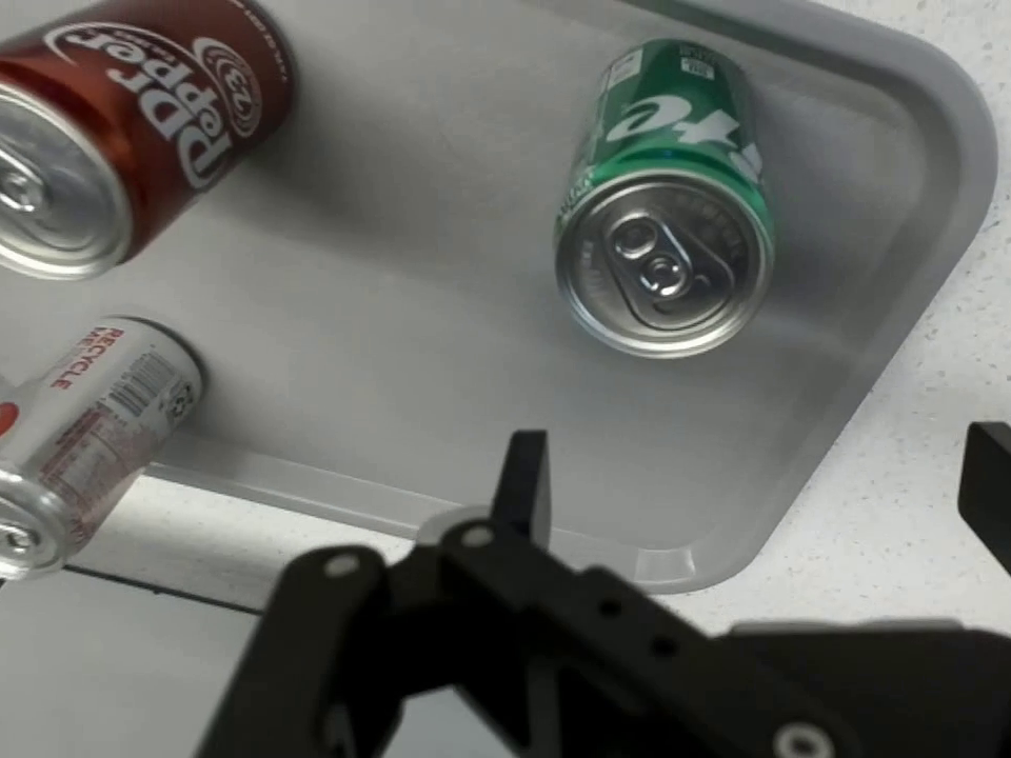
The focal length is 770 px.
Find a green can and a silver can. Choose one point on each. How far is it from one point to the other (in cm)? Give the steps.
Green can: at (668, 138), depth ≈ 17.3 cm
Silver can: at (98, 412), depth ≈ 29.3 cm
Offset across the image ≈ 21.7 cm
Depth offset = 29.3 − 17.3 = 12.0 cm
Total distance = √(offset across the image² + depth offset²) = √(21.7² + 12.0²) = 24.8 cm
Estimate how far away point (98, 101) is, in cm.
18.5
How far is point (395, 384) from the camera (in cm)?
35.0
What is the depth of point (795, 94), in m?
0.26
